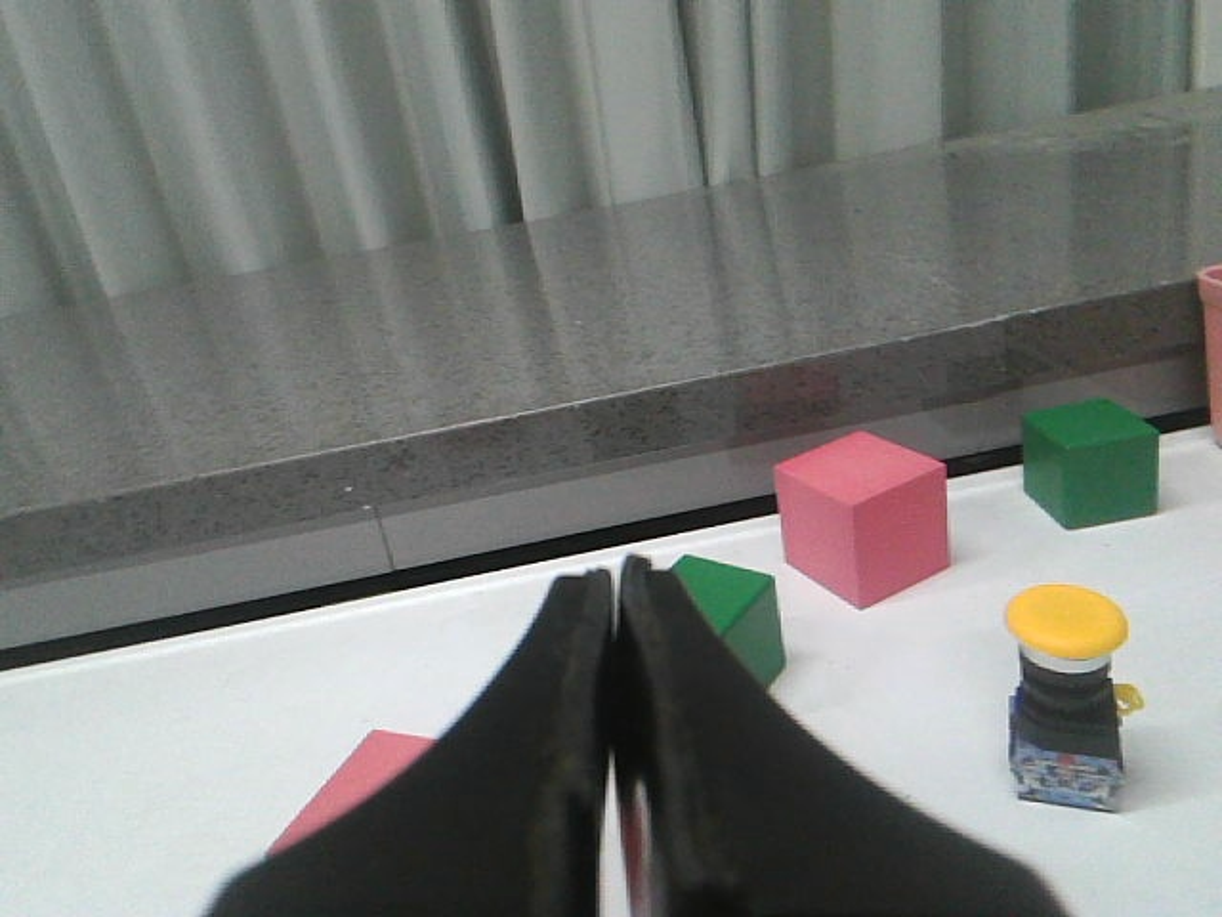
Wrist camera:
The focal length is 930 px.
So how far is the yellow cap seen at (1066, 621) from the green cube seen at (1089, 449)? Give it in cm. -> around 19.2 centimetres
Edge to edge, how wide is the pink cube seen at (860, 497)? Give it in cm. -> around 8.4 centimetres
